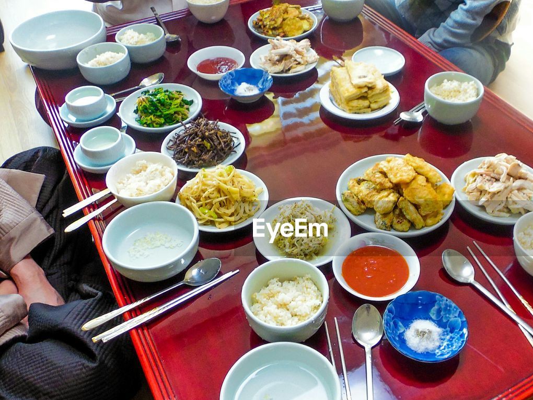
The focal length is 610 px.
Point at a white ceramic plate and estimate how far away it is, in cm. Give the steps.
Pixel: (369, 213)
Edge pixels: (338, 180), (439, 227)
Size in the image = √((439 − 338)² + (227 − 180)²) = 111 px
Physical size ≈ 16.0 cm
Distance = focal length × physical size ÷ size in the image = 610 × 16.0 ÷ 111 = 87.9 cm
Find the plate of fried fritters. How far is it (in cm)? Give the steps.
Pixel: (395, 194)
Edge pixels: (336, 186), (454, 202)
Size in the image = √((454 − 336)² + (202 − 186)²) = 119 px
Physical size ≈ 16.3 cm
Distance = focal length × physical size ÷ size in the image = 610 × 16.3 ÷ 119 = 83.6 cm
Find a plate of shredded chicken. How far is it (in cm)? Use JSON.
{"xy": [499, 189], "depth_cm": 83.4}
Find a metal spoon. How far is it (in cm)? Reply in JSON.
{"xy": [368, 340], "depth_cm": 70.6}
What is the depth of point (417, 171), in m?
0.847
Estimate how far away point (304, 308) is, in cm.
69.8
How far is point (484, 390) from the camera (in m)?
0.675
